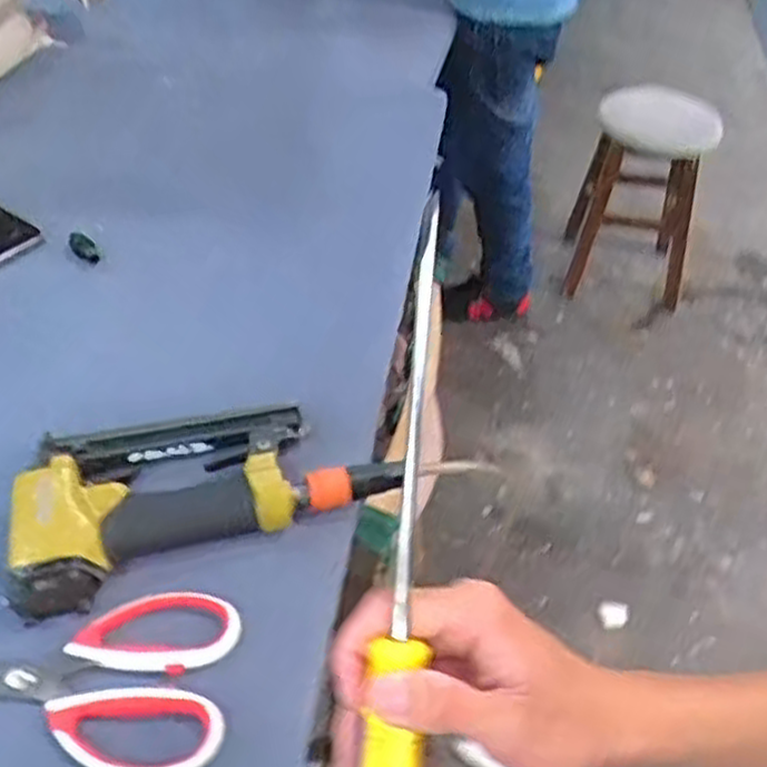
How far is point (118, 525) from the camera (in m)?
0.55
